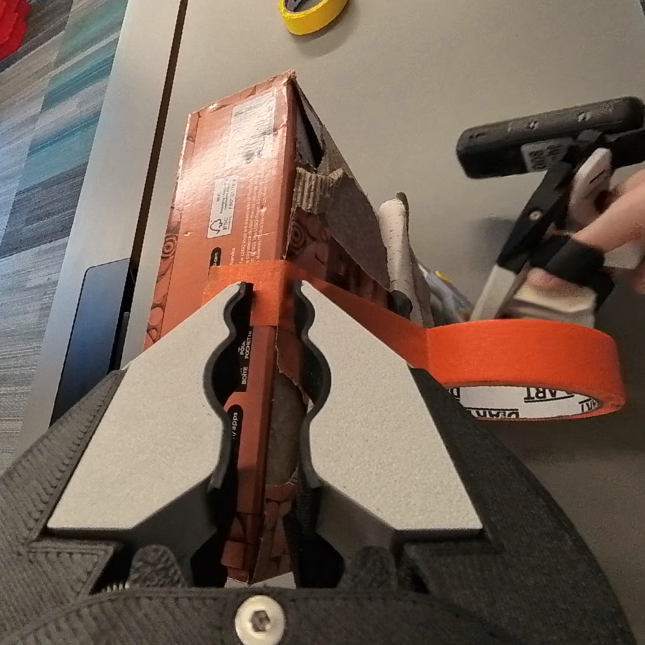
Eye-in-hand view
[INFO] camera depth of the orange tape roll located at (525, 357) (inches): 7.1
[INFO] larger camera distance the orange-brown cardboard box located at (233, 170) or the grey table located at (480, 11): grey table
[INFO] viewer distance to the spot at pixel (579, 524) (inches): 12.3
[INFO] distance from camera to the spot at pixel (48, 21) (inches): 119.5
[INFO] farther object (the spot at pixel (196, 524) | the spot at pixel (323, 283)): spot at pixel (323, 283)
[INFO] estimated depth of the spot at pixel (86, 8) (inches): 110.7
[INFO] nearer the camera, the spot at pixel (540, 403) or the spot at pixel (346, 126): spot at pixel (540, 403)
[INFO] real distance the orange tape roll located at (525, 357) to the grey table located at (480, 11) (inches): 18.8
